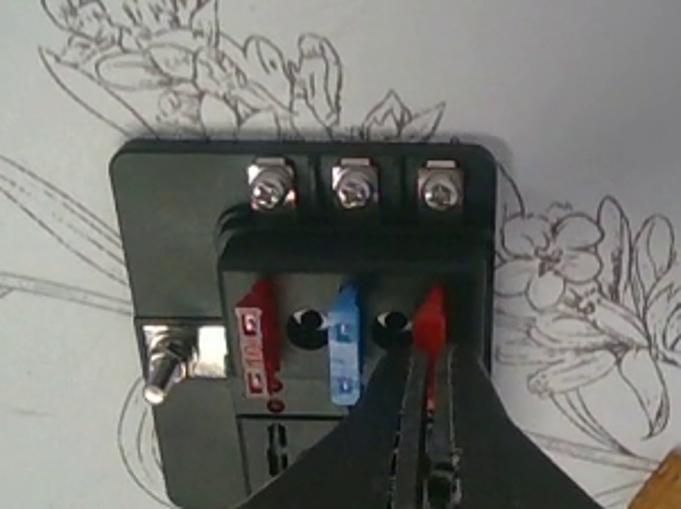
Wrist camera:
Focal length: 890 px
In camera coordinates, point 550,406 has a depth of 7.2 inches.
In camera coordinates, point 372,145 has a depth of 6.3 inches.
In camera coordinates, point 87,23 has a depth of 6.3 inches.
